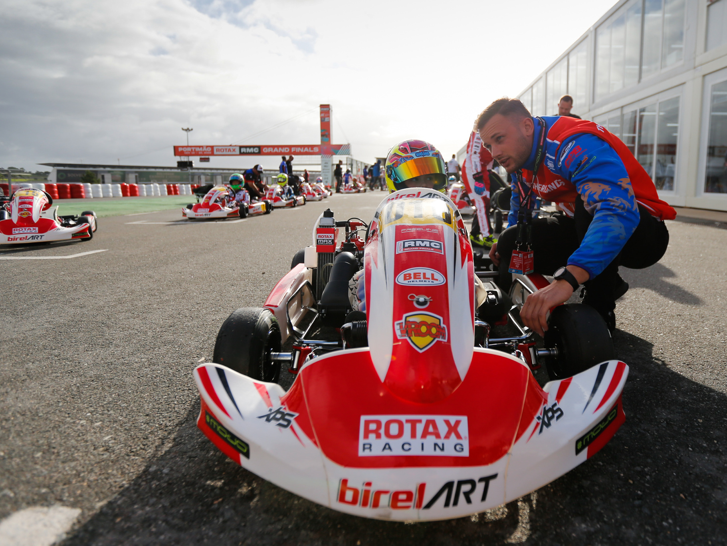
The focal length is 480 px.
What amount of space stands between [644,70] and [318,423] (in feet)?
49.7

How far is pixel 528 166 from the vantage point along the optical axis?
2442mm

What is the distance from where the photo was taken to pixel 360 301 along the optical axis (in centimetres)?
207

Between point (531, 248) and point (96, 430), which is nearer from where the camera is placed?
point (96, 430)

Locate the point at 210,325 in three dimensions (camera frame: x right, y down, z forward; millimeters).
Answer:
(-960, 333, 2993)

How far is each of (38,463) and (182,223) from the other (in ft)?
31.1

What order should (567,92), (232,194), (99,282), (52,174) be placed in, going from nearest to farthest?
(99,282), (232,194), (567,92), (52,174)

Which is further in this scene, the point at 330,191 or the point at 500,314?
the point at 330,191

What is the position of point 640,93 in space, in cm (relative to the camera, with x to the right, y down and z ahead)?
(750, -485, 1301)

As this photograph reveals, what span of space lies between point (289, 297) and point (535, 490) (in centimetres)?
157

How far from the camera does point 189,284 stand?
4192 millimetres

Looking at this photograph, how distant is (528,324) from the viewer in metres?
1.91

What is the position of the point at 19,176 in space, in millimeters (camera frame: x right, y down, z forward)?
(-12585, -3540, 17329)

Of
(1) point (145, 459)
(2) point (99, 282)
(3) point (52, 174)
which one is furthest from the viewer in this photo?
(3) point (52, 174)

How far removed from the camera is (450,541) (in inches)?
47.4

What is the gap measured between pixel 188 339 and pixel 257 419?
159 cm

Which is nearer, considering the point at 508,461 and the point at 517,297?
the point at 508,461

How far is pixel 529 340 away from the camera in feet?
6.24

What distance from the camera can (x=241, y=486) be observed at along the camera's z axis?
141cm

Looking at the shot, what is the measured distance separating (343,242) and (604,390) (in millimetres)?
2145

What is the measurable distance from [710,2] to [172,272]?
471 inches

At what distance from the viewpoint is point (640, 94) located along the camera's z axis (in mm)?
12981

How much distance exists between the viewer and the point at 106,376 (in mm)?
2209
